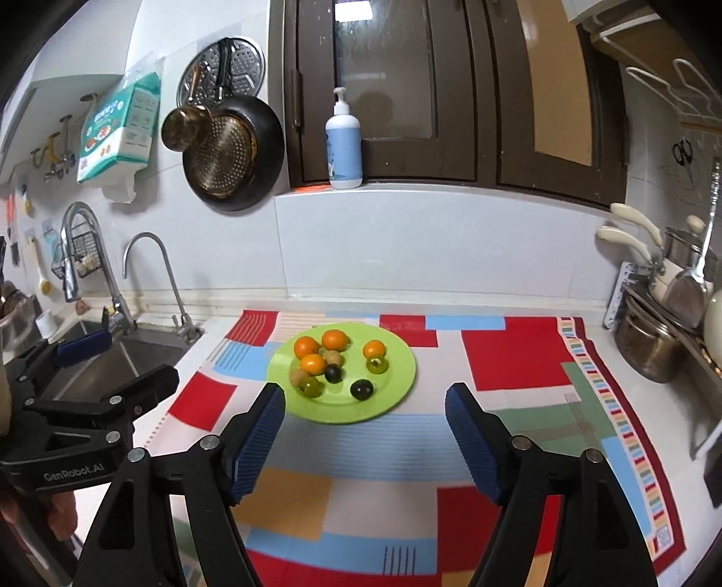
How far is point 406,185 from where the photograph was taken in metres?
0.455

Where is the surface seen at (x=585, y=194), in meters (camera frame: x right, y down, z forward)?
(0.470, -0.246, 0.414)

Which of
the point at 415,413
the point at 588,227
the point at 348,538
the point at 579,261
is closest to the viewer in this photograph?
the point at 348,538

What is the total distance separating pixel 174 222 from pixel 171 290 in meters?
0.186

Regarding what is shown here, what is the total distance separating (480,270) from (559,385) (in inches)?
9.74

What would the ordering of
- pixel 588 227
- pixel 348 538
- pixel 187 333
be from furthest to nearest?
pixel 187 333 > pixel 588 227 > pixel 348 538

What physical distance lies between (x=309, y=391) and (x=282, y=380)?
51mm

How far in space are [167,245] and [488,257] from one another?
0.697 metres

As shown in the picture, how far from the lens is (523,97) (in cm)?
34.6

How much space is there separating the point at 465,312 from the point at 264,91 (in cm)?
55.1

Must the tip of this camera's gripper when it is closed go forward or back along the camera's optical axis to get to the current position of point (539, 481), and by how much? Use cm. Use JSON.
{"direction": "back", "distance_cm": 7.4}

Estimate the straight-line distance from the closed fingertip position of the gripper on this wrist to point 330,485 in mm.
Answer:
197

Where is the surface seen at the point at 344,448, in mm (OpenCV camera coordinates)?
(-25, 161, 296)

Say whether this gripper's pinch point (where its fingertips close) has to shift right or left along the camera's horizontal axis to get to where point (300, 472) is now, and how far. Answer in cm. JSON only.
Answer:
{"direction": "left", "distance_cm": 7.3}

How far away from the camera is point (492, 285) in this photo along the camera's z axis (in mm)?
485

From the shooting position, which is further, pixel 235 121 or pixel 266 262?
pixel 266 262

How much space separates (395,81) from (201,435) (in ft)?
2.180

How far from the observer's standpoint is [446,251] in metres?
0.467

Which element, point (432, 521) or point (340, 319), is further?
point (340, 319)

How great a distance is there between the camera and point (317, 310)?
0.538 metres

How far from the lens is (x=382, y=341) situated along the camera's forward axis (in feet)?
1.484

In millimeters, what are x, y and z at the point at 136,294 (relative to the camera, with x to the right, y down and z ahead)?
(-666, -46, 607)

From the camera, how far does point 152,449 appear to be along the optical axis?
0.253 m

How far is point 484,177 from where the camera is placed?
0.447 meters

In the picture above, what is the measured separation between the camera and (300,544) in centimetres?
18.9

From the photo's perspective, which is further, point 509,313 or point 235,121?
point 509,313

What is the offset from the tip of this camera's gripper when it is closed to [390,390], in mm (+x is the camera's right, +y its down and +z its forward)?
(32, 70, 230)
